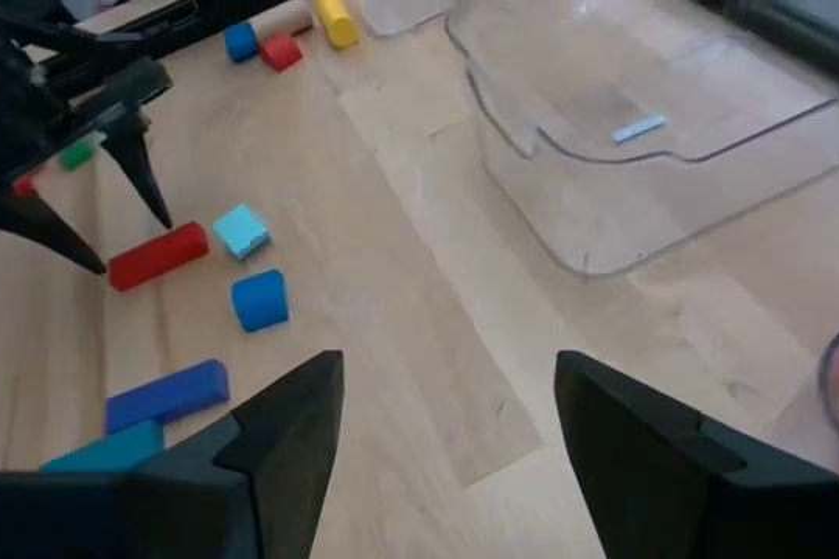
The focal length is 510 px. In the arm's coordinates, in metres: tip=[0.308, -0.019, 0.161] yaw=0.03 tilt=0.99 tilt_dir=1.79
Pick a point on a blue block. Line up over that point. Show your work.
Blue block: at (184, 393)
Where the gripper would land: (520, 514)
Error right in the image ≈ -0.191 m
Error up in the image ≈ 0.072 m
Image right, in the arm's axes = (cos(yaw), sin(yaw)) = (cos(0.03), sin(0.03)) = (1.000, 0.030)
Image up, in the arm's axes = (-sin(yaw), cos(yaw)) = (-0.030, 1.000)
Move = error right · image right + error up · image up = -0.191 · (1.000, 0.030) + 0.072 · (-0.030, 1.000) = (-0.193, 0.066) m
New position = tip + move = (0.308, -0.019) + (-0.193, 0.066) = (0.115, 0.047) m
Distance to move = √((-0.193)² + 0.066²) = 0.204 m
Lined up to begin with (within 0.02 m)? 0.204 ≥ 0.02, so no
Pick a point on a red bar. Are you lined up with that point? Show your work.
Red bar: at (170, 250)
Where the gripper would land: (520, 514)
Error right in the image ≈ -0.233 m
Error up in the image ≈ 0.187 m
Image right, in the arm's axes = (cos(yaw), sin(yaw)) = (cos(0.03), sin(0.03)) = (1.000, 0.030)
Image up, in the arm's axes = (-sin(yaw), cos(yaw)) = (-0.030, 1.000)
Move = error right · image right + error up · image up = -0.233 · (1.000, 0.030) + 0.187 · (-0.030, 1.000) = (-0.239, 0.180) m
New position = tip + move = (0.308, -0.019) + (-0.239, 0.180) = (0.069, 0.161) m
Distance to move = √((-0.239)² + 0.180²) = 0.299 m
Lined up (within 0.02 m)? 0.299 ≥ 0.02, so no
